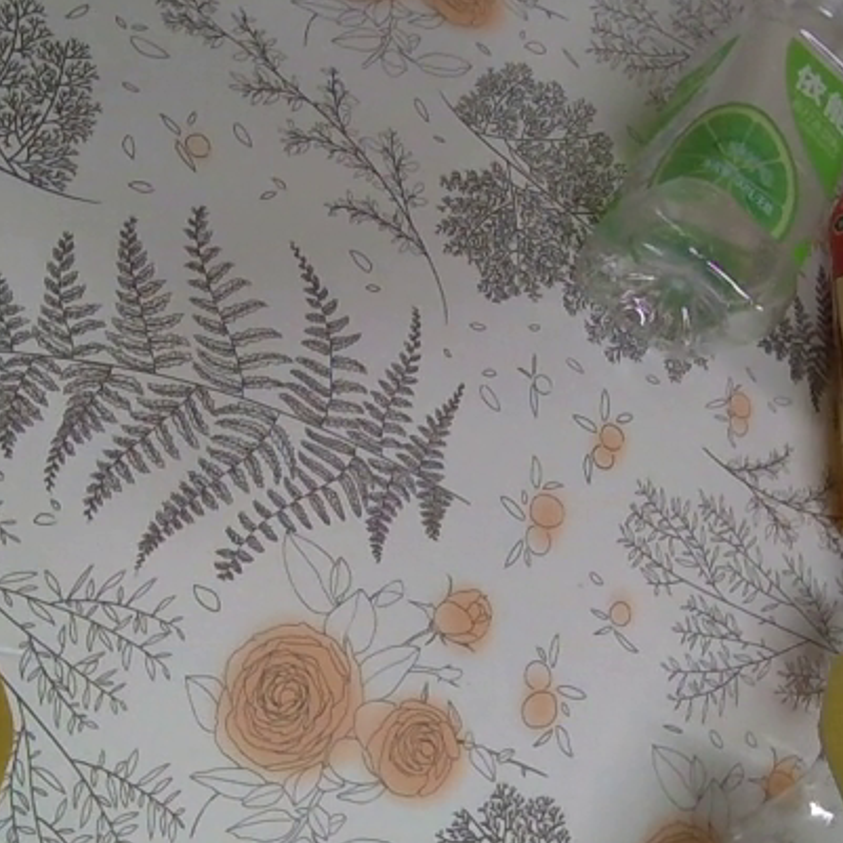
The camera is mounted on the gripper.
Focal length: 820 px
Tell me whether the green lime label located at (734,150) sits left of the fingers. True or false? false
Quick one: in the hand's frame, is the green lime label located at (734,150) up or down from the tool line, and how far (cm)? The gripper should go 3.0 cm up.
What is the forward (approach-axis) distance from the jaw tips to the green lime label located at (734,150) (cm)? 18.7 cm ahead.
